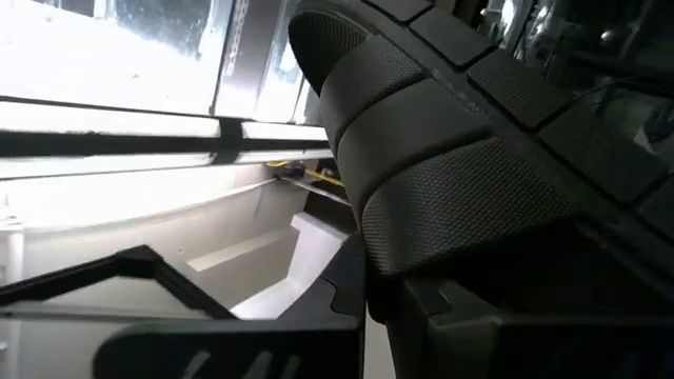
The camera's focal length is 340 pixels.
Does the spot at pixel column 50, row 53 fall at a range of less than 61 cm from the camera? No
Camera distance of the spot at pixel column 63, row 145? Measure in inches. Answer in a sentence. In this image, the depth of the spot at pixel column 63, row 145 is roughly 35.4 in.
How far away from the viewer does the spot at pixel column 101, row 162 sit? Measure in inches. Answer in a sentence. Seen from the camera, the spot at pixel column 101, row 162 lies at a depth of 39.9 in.
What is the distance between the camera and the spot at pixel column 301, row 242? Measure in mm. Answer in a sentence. The camera is separated from the spot at pixel column 301, row 242 by 3621 mm.
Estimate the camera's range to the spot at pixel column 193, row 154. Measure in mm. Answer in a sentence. Measured from the camera, the spot at pixel column 193, row 154 is 1286 mm away.
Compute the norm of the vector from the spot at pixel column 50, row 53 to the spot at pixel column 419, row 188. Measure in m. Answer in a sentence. As the crow flies, the spot at pixel column 50, row 53 to the spot at pixel column 419, row 188 is 1.436 m.
